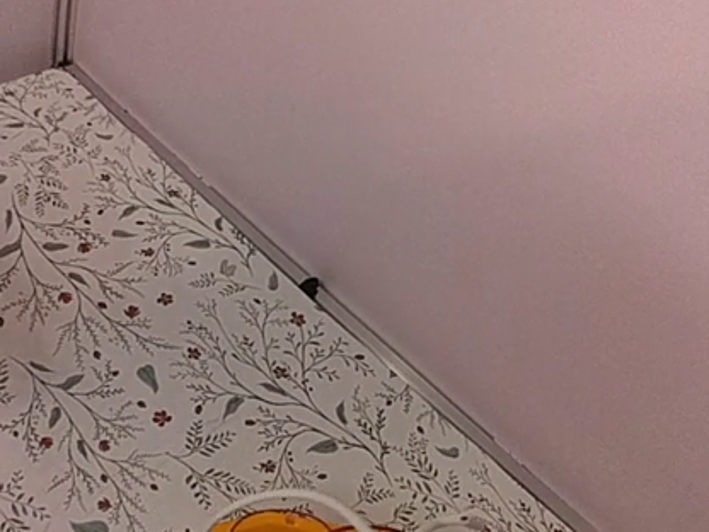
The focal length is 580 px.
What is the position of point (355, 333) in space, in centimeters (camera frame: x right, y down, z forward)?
(0.1, 7.6, 65.5)

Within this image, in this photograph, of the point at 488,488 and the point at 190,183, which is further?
the point at 190,183

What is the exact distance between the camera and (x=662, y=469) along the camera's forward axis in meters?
0.496

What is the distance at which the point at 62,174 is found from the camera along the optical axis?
0.671 metres

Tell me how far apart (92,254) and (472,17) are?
0.458m

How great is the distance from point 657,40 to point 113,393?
1.784 ft

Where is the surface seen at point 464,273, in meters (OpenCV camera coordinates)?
(0.107, 0.007, 0.563)

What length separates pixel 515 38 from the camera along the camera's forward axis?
43.8 cm

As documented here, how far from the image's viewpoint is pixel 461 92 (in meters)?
0.490

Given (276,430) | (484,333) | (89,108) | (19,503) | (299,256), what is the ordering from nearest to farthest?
(19,503), (276,430), (484,333), (299,256), (89,108)

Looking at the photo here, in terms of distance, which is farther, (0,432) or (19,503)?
(0,432)

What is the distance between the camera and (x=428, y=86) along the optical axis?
0.507 metres

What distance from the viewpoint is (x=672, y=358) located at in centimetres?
45.3

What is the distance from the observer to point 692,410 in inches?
17.93

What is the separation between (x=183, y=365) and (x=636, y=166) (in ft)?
1.464

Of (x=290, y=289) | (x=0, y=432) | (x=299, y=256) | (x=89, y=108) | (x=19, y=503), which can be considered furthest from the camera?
(x=89, y=108)

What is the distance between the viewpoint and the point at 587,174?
1.462 ft

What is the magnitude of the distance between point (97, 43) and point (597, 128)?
747 mm

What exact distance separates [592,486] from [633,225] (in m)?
0.300

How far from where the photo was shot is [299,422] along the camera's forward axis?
0.545 meters

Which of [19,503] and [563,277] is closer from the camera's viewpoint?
[19,503]

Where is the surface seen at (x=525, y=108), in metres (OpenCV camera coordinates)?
(0.141, -0.133, 0.459)

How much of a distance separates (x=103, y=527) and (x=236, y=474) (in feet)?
0.423
